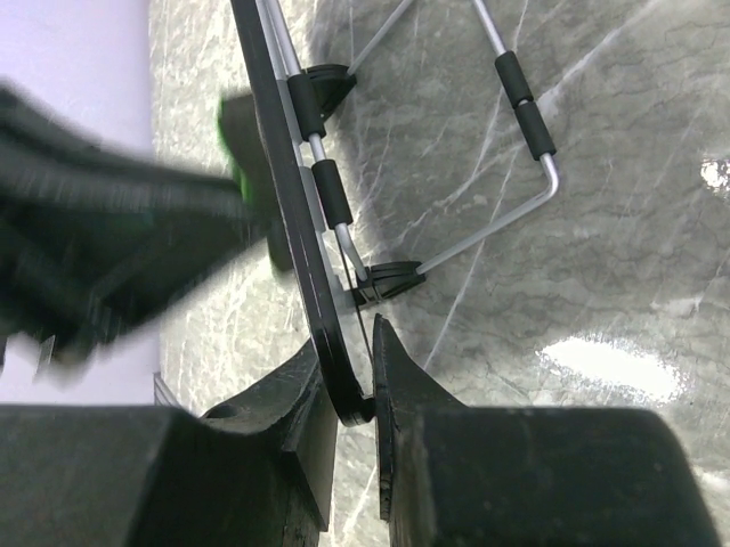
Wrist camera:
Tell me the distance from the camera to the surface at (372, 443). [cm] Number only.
33.3

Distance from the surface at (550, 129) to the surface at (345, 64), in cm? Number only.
17.6

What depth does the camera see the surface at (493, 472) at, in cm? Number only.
3.1

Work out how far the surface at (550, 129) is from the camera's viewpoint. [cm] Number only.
20.6

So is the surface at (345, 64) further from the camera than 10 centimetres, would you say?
Yes.

